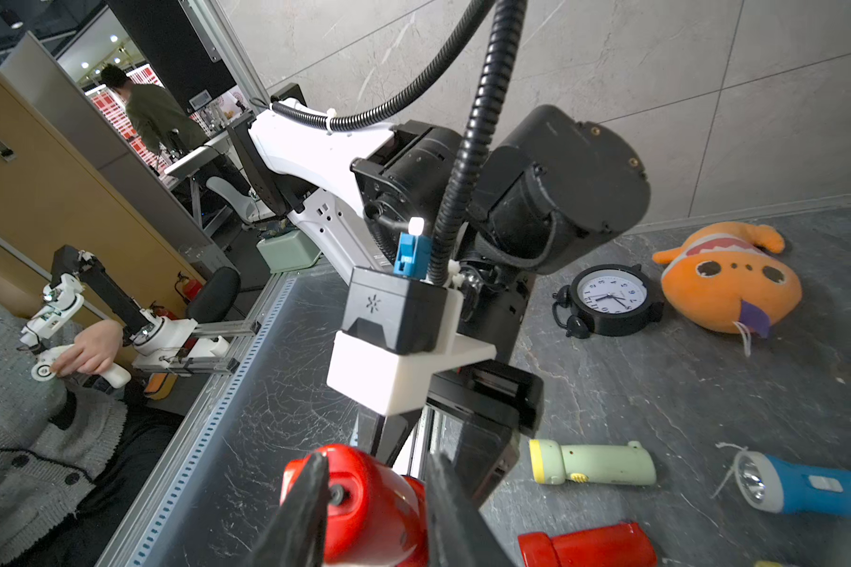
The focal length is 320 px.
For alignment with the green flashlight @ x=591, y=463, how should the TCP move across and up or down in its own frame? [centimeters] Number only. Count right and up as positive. (23.9, -24.5)
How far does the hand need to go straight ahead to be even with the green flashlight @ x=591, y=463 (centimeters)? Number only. 17.8
